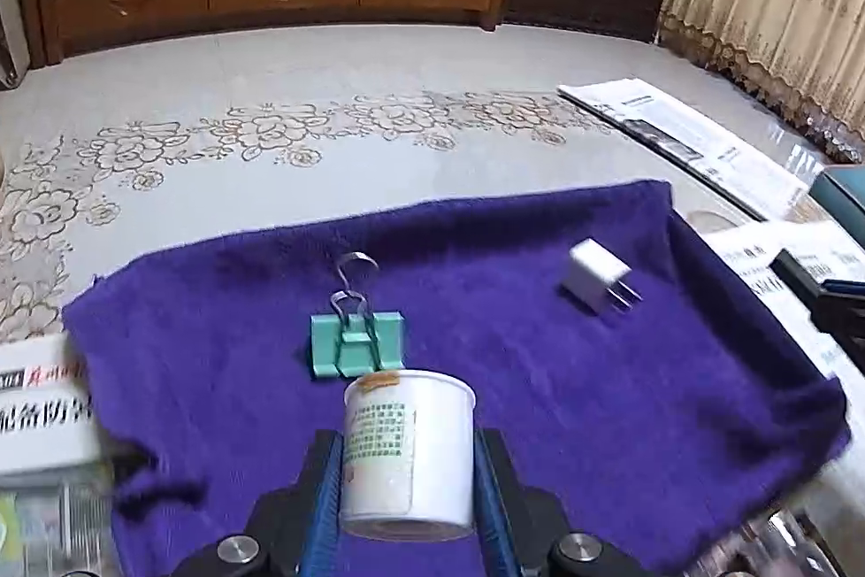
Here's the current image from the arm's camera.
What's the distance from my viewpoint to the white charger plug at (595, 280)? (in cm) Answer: ~28.8 centimeters.
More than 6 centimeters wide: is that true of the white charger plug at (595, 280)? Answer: No.
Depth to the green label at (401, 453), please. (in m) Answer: ~0.101 meters.
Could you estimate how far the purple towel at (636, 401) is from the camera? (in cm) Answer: ~25.8 centimeters.
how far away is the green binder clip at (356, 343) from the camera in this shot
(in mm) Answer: ~245 millimeters.
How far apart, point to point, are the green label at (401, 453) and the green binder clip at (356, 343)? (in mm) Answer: ~146 millimeters.
